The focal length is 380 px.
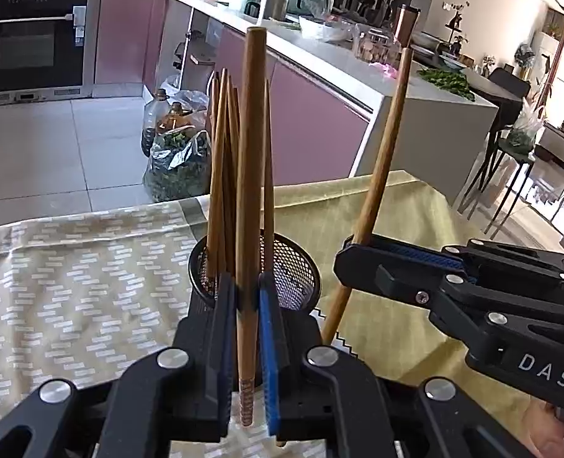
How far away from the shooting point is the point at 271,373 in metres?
0.081

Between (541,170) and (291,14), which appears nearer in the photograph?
(291,14)

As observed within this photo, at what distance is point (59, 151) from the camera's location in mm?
1666

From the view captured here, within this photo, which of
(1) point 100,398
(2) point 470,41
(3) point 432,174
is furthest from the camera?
(2) point 470,41

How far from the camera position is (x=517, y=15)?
4.813 metres

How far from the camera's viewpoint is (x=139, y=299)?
0.320 m

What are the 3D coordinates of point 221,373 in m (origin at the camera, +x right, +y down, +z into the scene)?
(-0.013, 0.032, 0.080)

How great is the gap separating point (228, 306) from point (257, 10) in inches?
57.96

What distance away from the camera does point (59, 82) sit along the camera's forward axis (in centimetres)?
199.0

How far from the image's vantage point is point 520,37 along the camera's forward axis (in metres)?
5.155

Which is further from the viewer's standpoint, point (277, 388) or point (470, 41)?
point (470, 41)

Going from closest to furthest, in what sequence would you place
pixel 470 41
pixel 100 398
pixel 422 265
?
pixel 100 398, pixel 422 265, pixel 470 41

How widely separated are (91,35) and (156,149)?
3.904 ft

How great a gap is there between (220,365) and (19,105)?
100.66 inches

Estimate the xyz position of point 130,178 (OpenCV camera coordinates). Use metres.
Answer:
(-0.697, -0.226, 1.657)

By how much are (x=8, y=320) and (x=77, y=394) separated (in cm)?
26.1

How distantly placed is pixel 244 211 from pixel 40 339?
9.82 inches

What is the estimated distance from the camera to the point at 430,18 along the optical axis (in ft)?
13.006

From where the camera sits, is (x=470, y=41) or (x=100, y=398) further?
(x=470, y=41)

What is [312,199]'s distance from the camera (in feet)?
1.671

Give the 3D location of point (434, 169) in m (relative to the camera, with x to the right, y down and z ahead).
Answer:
(0.448, -0.163, 1.048)

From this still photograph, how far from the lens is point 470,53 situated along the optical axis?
15.367 ft

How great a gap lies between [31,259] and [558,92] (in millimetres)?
7341
